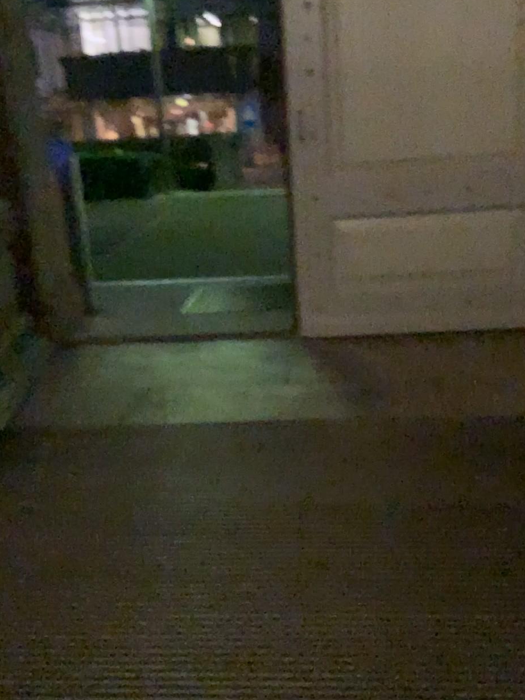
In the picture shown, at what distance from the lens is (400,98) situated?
181 inches

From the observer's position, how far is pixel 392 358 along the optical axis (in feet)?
15.3

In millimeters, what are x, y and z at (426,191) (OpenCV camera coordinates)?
(844, -812, 4721)

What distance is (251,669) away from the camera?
231 centimetres

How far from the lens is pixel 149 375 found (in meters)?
4.67

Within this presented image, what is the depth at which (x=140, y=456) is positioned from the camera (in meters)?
3.68

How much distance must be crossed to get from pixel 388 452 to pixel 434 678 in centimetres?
139

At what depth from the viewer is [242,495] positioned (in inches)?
129

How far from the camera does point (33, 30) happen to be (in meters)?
4.88

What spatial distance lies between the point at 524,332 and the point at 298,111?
5.43 ft

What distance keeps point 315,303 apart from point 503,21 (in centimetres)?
168

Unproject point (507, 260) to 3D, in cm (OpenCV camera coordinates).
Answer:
(128, -47, 477)

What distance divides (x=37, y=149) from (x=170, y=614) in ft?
9.77

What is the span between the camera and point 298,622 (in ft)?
8.21

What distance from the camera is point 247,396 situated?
14.0ft

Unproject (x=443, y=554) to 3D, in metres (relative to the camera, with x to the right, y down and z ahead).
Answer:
(0.56, 0.63, 2.79)

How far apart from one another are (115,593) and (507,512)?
4.28 ft
